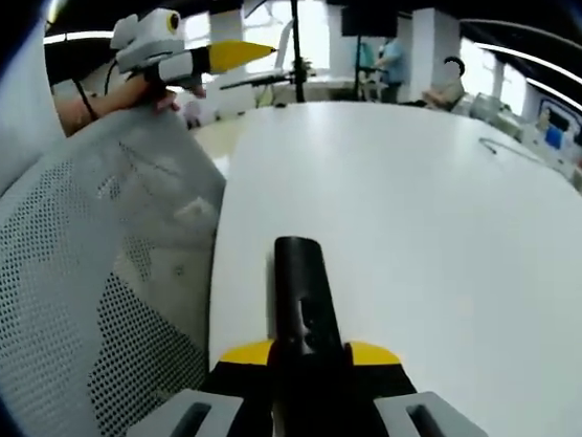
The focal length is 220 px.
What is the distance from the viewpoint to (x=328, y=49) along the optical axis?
302.2 centimetres

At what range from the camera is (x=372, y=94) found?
1.977 meters

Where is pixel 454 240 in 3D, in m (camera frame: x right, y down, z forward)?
(0.164, 0.019, 0.178)

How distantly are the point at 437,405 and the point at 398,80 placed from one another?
286.5cm

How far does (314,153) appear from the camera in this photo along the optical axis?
352 millimetres

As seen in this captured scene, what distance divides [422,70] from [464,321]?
13.987 ft

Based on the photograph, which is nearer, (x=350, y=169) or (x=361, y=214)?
(x=361, y=214)

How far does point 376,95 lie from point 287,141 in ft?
7.613

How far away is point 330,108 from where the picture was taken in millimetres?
660

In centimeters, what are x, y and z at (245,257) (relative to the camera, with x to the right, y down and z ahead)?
(-4.0, 3.3, 18.9)

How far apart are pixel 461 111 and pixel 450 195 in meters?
2.808

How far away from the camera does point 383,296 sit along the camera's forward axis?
0.146m

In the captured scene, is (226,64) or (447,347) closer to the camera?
(447,347)

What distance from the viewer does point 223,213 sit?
9.58 inches

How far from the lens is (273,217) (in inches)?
8.98

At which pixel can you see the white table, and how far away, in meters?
(443, 259), 0.163 meters

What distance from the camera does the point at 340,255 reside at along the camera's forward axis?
181mm

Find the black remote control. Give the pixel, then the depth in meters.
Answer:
(305, 327), 0.106 meters

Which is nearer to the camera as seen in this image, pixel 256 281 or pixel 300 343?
pixel 300 343
